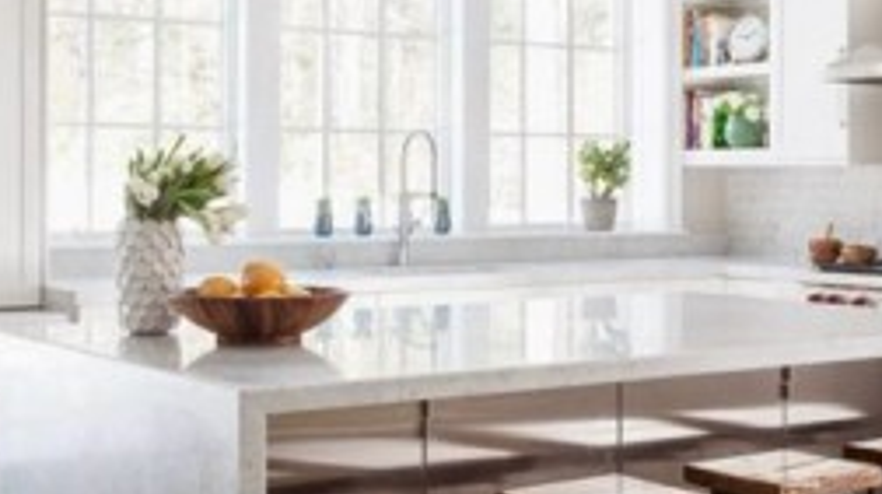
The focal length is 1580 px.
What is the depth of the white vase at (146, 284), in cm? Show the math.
Endpoints: (152, 220), (149, 337)
Physical span ≈ 25.6 cm
Apparent span = √((152 − 149)² + (337 − 220)²) = 117 px
Depth = focal length × physical span ÷ apparent span = 1580 × 25.6 ÷ 117 = 345.7 cm
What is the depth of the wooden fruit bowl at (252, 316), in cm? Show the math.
Endpoints: (176, 304), (346, 302)
Physical span ≈ 34.8 cm
Apparent span = √((346 − 176)² + (304 − 302)²) = 170 px
Depth = focal length × physical span ÷ apparent span = 1580 × 34.8 ÷ 170 = 323.4 cm
